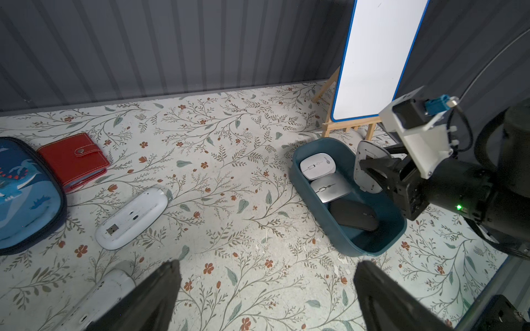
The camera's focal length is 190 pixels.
Question: How far into the scene is the storage box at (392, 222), counting from the camera, in cm?
Answer: 38.5 centimeters

Question: Which side of the fingers is the storage box on, and how far over, in cm?
Answer: right by 26.6 centimeters

